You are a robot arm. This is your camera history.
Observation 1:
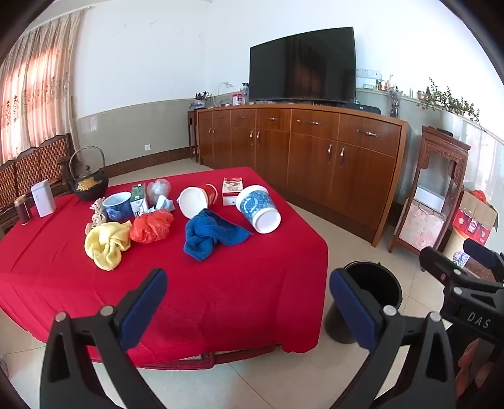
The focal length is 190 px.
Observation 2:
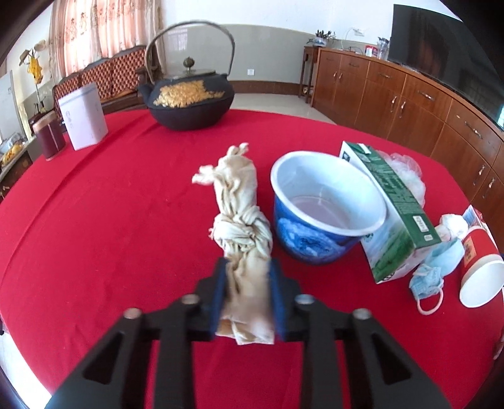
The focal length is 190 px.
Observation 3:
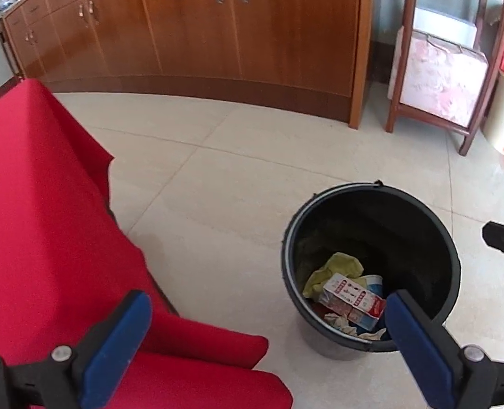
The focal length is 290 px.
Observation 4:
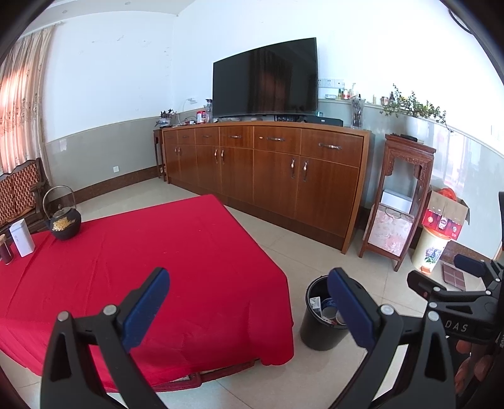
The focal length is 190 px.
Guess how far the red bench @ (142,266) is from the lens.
394 mm from the camera.
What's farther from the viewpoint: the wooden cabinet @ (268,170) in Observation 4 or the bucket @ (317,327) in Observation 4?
I'd go with the wooden cabinet.
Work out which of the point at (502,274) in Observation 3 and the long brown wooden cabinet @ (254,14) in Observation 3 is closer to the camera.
It looks like the point at (502,274) in Observation 3 is nearer.
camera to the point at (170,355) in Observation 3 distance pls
I'd estimate 153 mm.
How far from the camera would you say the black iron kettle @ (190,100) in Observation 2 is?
The camera is 226 mm from the black iron kettle @ (190,100) in Observation 2.
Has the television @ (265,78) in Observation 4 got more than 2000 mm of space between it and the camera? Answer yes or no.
no
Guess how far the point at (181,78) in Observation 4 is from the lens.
About 2194 mm from the camera.
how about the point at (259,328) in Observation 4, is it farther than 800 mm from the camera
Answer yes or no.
no
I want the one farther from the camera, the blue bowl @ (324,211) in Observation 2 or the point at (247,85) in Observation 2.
The point at (247,85) in Observation 2.
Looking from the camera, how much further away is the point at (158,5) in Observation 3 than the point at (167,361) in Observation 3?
677 mm behind.
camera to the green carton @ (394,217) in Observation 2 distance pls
I'd estimate 103 mm.
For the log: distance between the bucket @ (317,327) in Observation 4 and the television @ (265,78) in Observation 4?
About 1727 mm.
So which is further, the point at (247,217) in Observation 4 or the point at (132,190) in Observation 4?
The point at (132,190) in Observation 4 is the more distant one.
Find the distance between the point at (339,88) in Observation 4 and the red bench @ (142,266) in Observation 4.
I get 1615 mm.
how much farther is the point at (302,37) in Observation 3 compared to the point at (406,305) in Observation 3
Depth difference is 649 mm.
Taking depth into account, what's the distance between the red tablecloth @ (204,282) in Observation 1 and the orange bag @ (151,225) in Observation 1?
About 141 mm, straight-line.
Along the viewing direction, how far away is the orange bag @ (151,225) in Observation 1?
Roughly 318 mm from the viewpoint.
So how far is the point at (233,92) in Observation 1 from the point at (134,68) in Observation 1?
Close to 1512 mm.
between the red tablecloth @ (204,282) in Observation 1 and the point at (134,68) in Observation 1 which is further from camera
My answer is the point at (134,68) in Observation 1.
